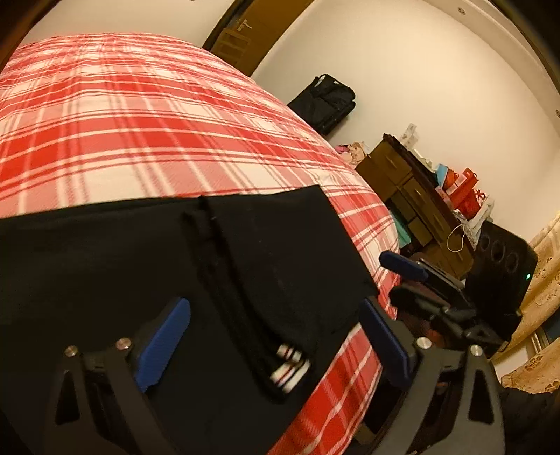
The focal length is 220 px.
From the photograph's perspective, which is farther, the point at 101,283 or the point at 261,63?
the point at 261,63

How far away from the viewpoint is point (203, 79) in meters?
0.39

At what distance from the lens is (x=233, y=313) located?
12.4 cm

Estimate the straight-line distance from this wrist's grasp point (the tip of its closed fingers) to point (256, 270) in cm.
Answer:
2.5

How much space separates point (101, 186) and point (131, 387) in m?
0.14

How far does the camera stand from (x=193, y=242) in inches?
5.36

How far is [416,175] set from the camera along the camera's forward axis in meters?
1.14

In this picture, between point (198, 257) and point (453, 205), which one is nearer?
point (198, 257)

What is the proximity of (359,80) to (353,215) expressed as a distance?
80.32 inches

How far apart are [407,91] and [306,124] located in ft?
5.32

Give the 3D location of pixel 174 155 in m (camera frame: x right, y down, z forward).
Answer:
(-0.096, -0.080, 0.181)

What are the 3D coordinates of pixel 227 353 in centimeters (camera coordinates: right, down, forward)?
(-2.7, 6.6, 10.9)

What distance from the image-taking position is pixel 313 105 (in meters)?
1.78

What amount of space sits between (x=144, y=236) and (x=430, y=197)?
1.54 m

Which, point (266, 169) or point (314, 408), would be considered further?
point (266, 169)

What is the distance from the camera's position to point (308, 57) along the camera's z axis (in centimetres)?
176.1

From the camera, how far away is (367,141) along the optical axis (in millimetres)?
1704

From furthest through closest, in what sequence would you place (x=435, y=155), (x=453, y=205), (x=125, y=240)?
(x=435, y=155)
(x=453, y=205)
(x=125, y=240)

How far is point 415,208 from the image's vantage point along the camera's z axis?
4.022 feet

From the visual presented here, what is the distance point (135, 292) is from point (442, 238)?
161.9 cm

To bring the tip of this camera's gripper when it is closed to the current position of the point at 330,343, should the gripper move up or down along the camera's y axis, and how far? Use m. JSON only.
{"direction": "down", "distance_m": 0.053}

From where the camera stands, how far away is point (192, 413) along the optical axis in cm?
7.6

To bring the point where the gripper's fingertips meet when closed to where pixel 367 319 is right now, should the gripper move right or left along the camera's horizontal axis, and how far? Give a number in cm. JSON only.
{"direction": "right", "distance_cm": 4.9}

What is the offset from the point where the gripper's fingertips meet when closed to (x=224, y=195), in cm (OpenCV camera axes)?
(-4.1, -7.1, 4.5)

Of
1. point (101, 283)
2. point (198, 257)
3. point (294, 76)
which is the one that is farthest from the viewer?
point (294, 76)

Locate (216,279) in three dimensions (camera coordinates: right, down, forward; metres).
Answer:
(-0.036, 0.026, 0.131)

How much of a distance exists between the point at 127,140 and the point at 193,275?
0.496ft
